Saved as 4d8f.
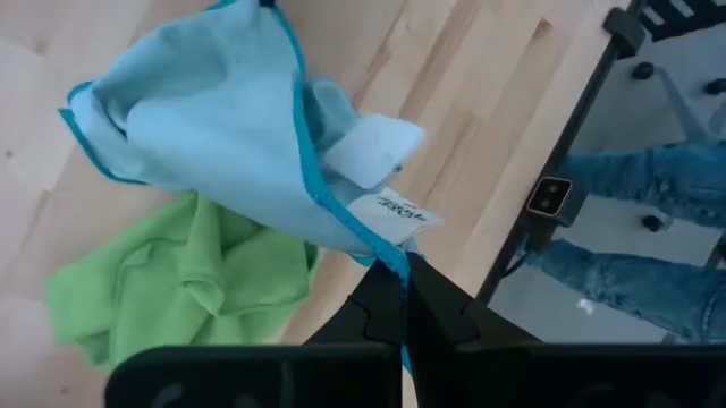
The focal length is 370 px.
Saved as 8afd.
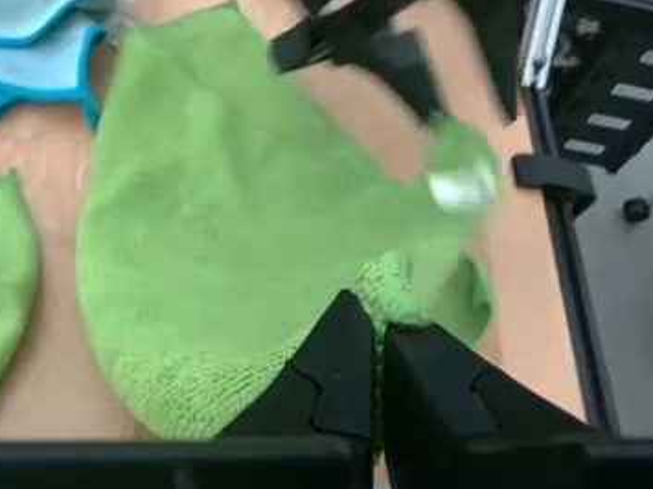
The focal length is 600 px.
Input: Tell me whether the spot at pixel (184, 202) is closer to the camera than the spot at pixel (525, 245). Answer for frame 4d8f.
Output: Yep
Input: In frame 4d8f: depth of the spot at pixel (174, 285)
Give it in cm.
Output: The camera depth at the spot at pixel (174, 285) is 31.1 cm.
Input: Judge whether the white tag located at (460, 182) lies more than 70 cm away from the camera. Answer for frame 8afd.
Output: Nope
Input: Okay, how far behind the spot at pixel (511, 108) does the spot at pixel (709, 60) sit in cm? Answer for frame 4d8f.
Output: From the viewpoint, the spot at pixel (709, 60) is farther than the spot at pixel (511, 108) by approximately 94.2 cm.
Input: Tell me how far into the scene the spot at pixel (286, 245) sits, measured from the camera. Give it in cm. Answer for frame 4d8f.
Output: Looking through the camera, the spot at pixel (286, 245) is about 33.8 cm away.
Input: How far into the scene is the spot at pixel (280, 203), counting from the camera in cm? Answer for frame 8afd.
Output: In camera coordinates, the spot at pixel (280, 203) has a depth of 33.8 cm.
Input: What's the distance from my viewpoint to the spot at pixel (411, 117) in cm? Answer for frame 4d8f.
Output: The estimated depth of the spot at pixel (411, 117) from the camera is 37.5 cm.
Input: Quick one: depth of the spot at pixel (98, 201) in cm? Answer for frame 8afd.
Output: From the lens, the spot at pixel (98, 201) is about 30.7 cm away.
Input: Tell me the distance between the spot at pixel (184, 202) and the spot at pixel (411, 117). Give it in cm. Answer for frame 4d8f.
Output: The vector from the spot at pixel (184, 202) to the spot at pixel (411, 117) has a length of 23.0 cm.
